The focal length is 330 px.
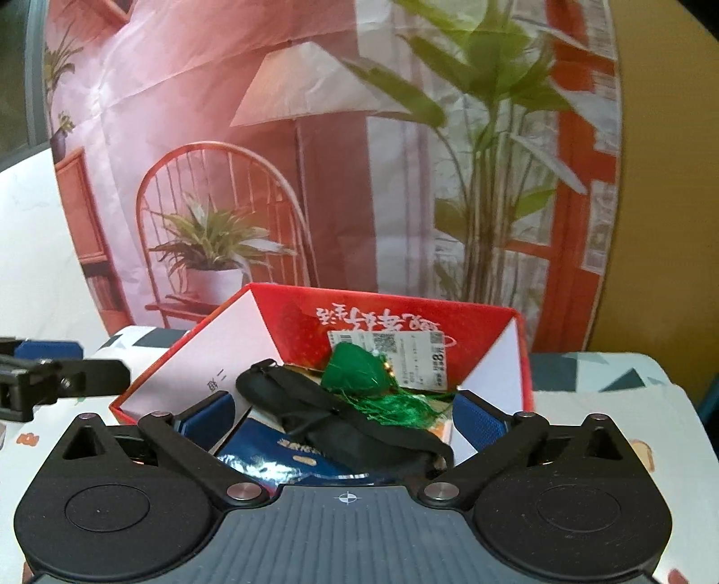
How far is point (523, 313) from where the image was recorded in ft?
1.642

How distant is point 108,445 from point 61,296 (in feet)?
3.927

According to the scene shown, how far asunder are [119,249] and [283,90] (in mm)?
547

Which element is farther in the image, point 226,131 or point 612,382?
point 226,131

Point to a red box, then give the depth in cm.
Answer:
(189, 360), 30.2 cm

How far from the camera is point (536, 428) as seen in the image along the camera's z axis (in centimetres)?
7.6

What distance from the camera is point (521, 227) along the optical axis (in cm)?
44.0

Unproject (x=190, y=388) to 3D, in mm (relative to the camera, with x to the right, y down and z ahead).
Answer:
(-151, 73, 298)

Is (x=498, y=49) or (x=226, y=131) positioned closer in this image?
(x=498, y=49)

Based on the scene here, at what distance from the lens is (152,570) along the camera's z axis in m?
0.032

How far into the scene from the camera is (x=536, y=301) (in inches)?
19.09

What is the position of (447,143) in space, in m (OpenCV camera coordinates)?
(0.145, -0.239, 0.412)

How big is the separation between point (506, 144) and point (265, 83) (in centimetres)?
36.8

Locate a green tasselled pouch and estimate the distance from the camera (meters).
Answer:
[360,373], 0.335 meters

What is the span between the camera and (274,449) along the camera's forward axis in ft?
0.834

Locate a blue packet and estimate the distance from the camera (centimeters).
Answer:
(279, 454), 24.9 centimeters

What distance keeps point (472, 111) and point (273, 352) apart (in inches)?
16.70

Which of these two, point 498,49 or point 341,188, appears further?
point 341,188

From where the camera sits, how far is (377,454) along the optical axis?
24.9 centimetres

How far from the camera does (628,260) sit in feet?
1.260
